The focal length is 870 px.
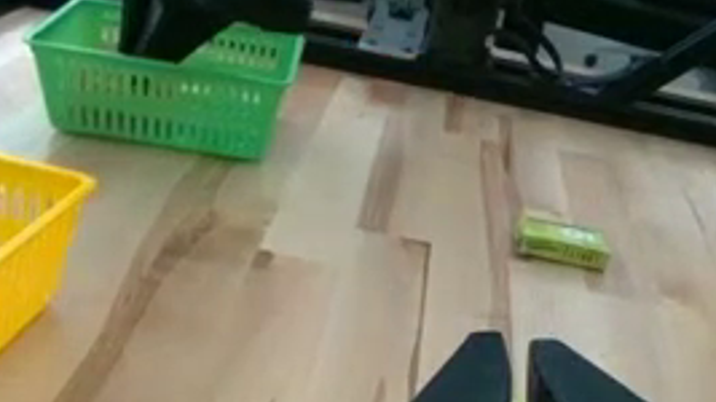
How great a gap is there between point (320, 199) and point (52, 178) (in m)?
0.172

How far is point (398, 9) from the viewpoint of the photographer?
0.798 m

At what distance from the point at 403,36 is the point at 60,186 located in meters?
0.439

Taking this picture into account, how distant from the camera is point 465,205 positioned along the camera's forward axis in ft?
1.771

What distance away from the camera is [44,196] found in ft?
1.277

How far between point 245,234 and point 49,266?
0.125 meters

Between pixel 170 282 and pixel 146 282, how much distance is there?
11mm

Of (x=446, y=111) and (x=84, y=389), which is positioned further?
(x=446, y=111)

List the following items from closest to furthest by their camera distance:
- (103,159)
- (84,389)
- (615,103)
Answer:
(84,389), (103,159), (615,103)

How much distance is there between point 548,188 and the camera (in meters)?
0.581

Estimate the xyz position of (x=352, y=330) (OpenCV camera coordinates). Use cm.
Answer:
(-0.2, 6.2, 41.3)

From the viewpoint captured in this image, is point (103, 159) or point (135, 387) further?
point (103, 159)

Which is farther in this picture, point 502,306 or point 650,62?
point 650,62

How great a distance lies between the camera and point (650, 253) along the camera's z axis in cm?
53.0

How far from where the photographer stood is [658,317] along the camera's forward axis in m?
0.469

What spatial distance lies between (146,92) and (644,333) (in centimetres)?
31.7

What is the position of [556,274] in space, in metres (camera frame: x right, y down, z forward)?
(0.114, 0.042, 0.490)

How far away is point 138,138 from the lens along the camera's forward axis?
1.781 ft

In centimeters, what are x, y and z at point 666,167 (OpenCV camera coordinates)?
(23.8, -2.6, 65.0)

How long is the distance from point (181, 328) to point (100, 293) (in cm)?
4.3

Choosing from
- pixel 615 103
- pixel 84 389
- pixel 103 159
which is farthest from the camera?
pixel 615 103

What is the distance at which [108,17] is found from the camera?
0.602 m

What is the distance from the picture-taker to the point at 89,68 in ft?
1.700
